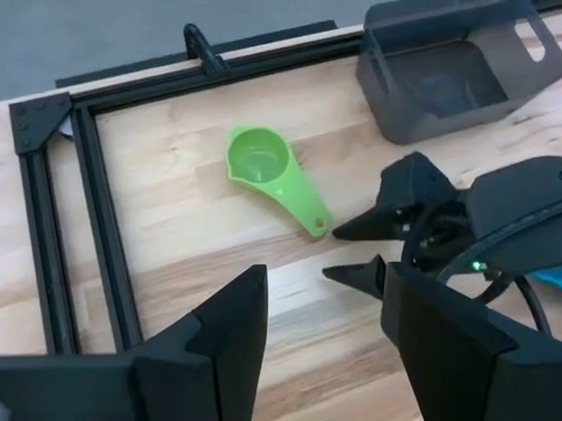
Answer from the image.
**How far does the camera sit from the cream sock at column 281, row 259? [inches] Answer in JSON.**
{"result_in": null}

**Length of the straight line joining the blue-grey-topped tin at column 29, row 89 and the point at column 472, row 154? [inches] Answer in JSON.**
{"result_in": null}

**Not the pixel distance, the real one: how far is the point at column 376, row 321 from the point at column 83, row 132? [inches] Answer in JSON.**
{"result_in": 14}

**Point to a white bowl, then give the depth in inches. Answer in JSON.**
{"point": null, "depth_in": null}

**Can you see a dark grey basket? Answer in JSON.**
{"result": true}

